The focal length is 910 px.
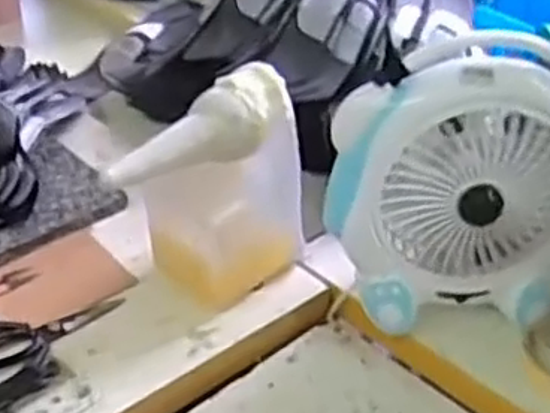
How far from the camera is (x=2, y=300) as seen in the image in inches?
34.32

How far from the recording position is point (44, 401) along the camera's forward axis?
0.777 metres

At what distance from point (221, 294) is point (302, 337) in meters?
0.091

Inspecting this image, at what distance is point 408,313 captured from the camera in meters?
0.830

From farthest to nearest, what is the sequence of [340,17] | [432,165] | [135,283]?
[340,17] > [135,283] > [432,165]

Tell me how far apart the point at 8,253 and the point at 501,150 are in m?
0.497

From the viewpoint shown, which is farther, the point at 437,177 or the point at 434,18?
the point at 434,18

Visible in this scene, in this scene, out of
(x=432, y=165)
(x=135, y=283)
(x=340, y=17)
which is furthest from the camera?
(x=340, y=17)

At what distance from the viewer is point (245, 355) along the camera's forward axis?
0.853 meters

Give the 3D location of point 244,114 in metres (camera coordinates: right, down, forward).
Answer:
(-0.027, -0.082, 0.807)

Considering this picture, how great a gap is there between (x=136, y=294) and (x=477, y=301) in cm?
32.7

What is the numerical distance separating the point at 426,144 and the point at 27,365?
15.63 inches

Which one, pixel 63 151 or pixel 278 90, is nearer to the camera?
pixel 278 90

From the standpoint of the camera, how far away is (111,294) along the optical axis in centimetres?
88.7

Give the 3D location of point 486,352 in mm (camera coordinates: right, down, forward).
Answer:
(189, 130, 811)

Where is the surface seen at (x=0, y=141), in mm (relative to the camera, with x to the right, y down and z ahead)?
(-291, -69, 961)

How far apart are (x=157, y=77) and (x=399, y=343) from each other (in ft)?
1.538

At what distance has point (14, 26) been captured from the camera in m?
1.409

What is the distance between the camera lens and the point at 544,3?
1.428 metres

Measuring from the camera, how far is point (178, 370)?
2.674ft

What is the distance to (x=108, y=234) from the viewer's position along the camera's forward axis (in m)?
0.956

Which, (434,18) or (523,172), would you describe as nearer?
(523,172)

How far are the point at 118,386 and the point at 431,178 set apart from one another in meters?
0.328
